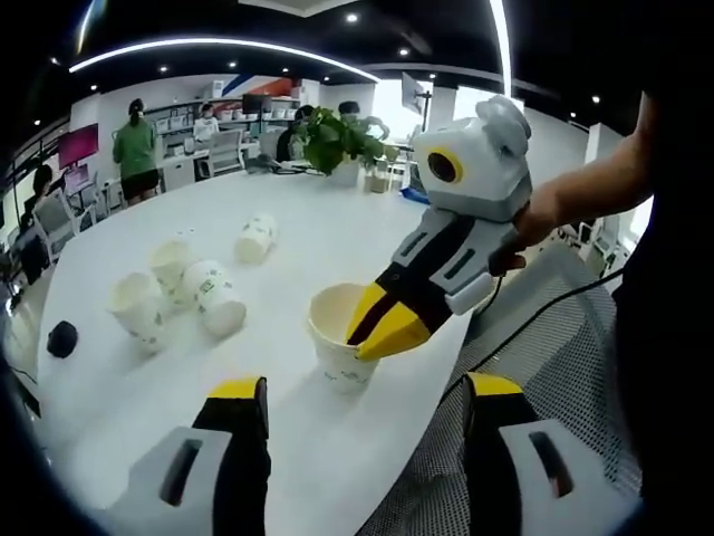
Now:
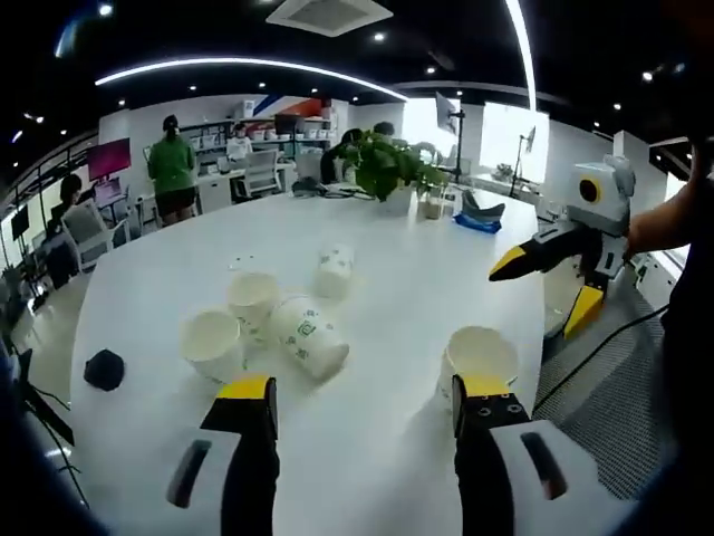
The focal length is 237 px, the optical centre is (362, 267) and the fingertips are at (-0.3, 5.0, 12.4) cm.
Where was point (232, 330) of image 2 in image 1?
[146, 286]
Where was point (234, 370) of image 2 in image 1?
[145, 322]
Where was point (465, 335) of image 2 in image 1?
[334, 292]
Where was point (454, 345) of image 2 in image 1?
[320, 301]
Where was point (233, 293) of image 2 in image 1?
[154, 257]
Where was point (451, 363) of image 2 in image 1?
[309, 319]
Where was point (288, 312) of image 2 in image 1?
[196, 272]
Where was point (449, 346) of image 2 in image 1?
[313, 302]
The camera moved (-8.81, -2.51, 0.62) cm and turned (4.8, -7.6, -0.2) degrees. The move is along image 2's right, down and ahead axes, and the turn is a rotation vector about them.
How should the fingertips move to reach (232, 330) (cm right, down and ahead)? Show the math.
Same point in image 1: (146, 286)
Lens distortion: too large to triangulate
Estimated depth: about 20.4 cm
Right of the camera: about -12.9 cm
Down from the camera: about 6.2 cm
From the fingertips = (right, down, depth) - fingertips = (-12.9, 6.2, 20.4) - (-0.3, 5.0, 12.4) = (-12.6, 1.2, 8.0) cm
Between the fingers? no
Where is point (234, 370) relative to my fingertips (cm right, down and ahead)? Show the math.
Same point in image 1: (145, 322)
Lens distortion: too large to triangulate
Estimated depth: about 19.5 cm
Right of the camera: about -12.7 cm
Down from the camera: about 10.2 cm
From the fingertips = (right, down, depth) - fingertips = (-12.7, 10.2, 19.5) - (-0.3, 5.0, 12.4) = (-12.4, 5.2, 7.1) cm
Between the fingers? no
